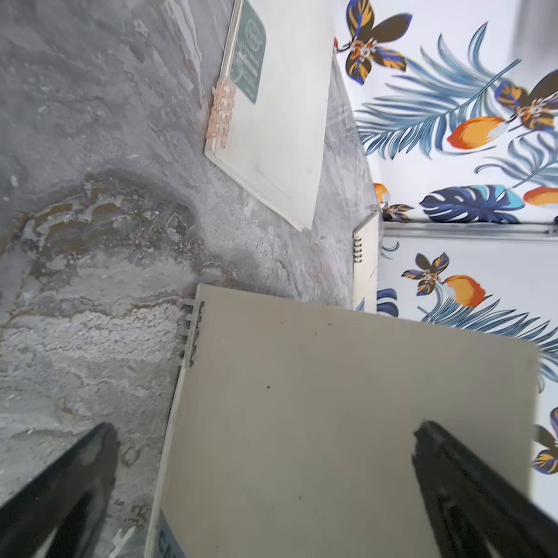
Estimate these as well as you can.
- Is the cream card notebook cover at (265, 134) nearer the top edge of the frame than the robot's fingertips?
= Yes.
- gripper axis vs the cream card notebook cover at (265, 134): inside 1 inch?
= No.
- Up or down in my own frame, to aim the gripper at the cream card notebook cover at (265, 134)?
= up
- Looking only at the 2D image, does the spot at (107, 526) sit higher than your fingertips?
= No.
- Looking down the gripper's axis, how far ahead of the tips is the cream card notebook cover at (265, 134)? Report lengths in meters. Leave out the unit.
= 0.239
